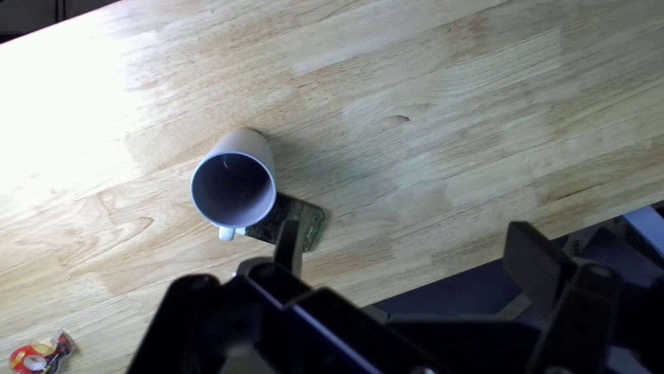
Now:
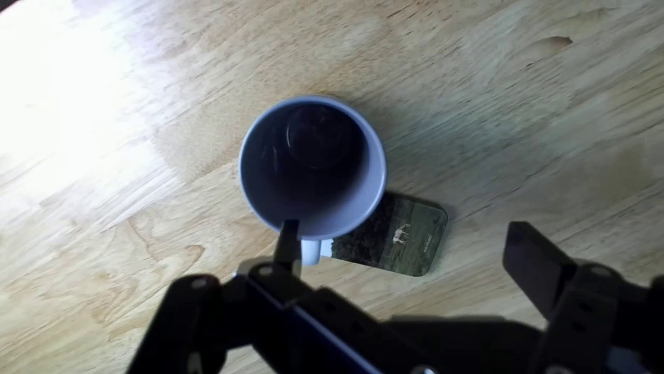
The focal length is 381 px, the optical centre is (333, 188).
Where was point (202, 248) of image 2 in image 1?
[151, 220]
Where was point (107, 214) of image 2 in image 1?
[81, 189]
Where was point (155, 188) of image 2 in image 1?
[121, 175]
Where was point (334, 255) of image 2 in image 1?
[246, 234]
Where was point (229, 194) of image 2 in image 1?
[176, 185]
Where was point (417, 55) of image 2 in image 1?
[314, 113]
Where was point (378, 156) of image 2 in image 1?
[272, 186]
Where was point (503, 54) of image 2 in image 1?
[368, 121]
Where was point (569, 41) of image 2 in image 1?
[408, 119]
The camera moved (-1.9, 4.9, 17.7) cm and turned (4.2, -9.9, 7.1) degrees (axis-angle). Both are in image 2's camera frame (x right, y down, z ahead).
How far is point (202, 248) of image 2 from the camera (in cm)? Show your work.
In image 1: (151, 220)
Lens distortion: small
Without the rotation = (151, 220) rotated by (-4.2, 9.9, -7.1) degrees = (231, 263)
Shift in x = 231 - 202 = 29 px
Pixels from centre = 231 - 333 = -102 px
Depth = (focal length · move right - pixels from centre · move ahead) / shift = (381 · (-1.9) - (-102) · 17.7) / 29 = (-723.9 - (-1805.4)) / 29 = 1081.5 / 29 = 37.3 cm
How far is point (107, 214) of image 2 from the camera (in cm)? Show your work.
In image 1: (81, 189)
Lens distortion: small
Without the rotation = (81, 189) rotated by (-4.2, 9.9, -7.1) degrees = (169, 240)
Shift in x = 169 - 107 = 62 px
Pixels from centre = 169 - 333 = -164 px
Depth = (focal length · move right - pixels from centre · move ahead) / shift = (381 · (-1.9) - (-164) · 17.7) / 62 = (-723.9 - (-2902.8)) / 62 = 2178.9 / 62 = 35.1 cm
